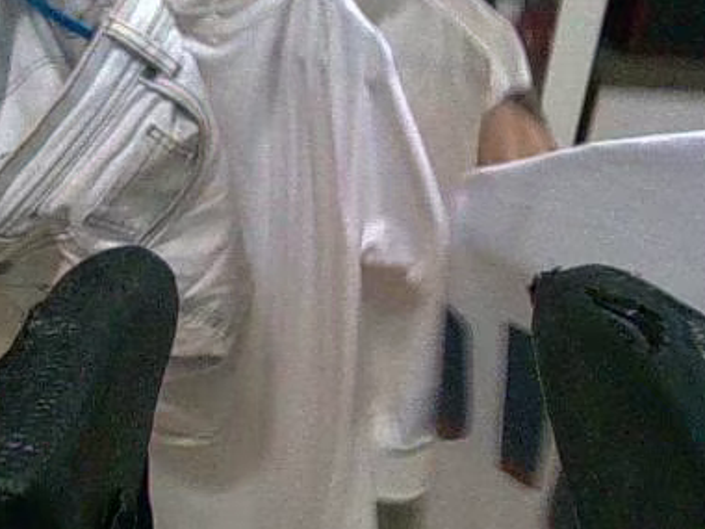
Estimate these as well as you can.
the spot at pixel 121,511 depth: 0.07 m
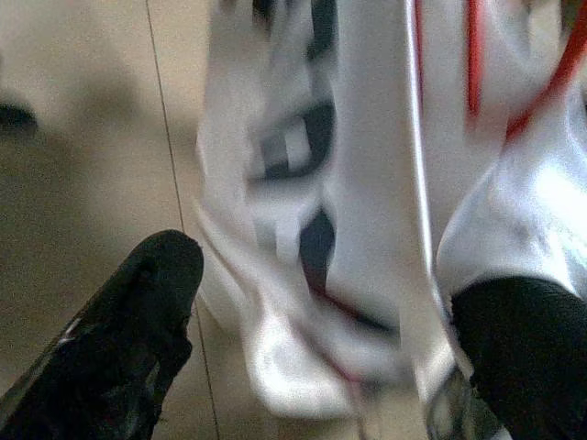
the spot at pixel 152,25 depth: 0.83 m
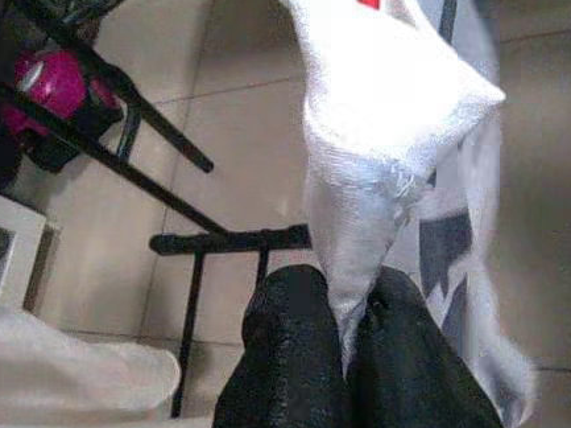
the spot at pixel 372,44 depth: 0.07 m
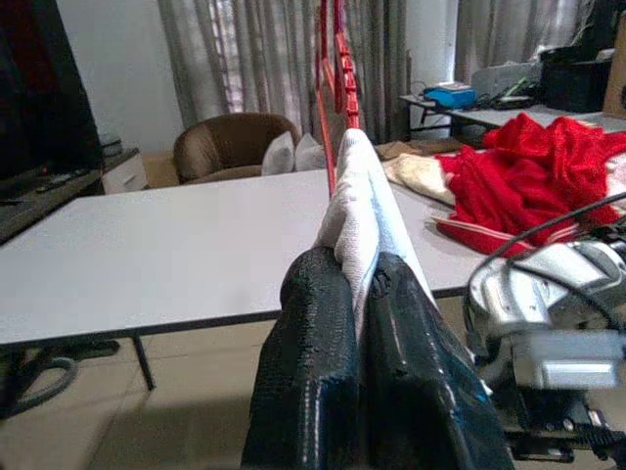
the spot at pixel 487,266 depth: 0.33 m
